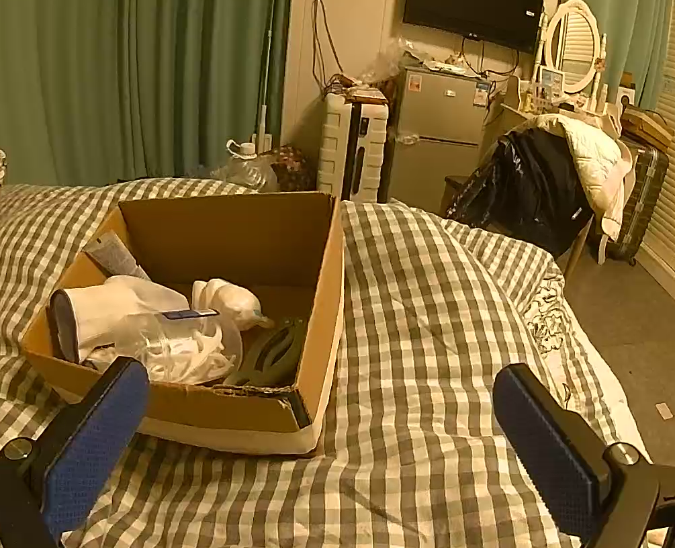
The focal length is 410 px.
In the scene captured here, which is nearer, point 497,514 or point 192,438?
point 497,514

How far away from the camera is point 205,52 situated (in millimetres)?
1808

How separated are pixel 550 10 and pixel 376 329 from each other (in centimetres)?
218.4

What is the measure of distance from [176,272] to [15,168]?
122.4 cm

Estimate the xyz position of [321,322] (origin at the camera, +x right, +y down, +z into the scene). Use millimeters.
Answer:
(-10, 30, 255)

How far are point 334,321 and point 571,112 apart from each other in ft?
6.469

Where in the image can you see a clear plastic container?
(183, 349)

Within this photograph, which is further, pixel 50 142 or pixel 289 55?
pixel 289 55

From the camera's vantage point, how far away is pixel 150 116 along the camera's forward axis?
1.957 metres

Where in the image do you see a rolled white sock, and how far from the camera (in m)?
(101, 309), 0.275 m

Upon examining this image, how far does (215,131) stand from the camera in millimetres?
2023

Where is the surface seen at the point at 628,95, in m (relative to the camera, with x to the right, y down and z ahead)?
(1.690, -0.978, 1.777)

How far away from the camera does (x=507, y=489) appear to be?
21.4 cm

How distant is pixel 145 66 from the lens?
1801 millimetres

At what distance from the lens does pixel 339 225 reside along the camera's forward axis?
1.035 ft

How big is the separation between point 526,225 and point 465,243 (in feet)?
2.134

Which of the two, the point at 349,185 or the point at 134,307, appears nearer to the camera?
the point at 134,307

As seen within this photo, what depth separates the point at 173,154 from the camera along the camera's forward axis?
2099mm

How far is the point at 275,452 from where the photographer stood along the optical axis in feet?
0.859
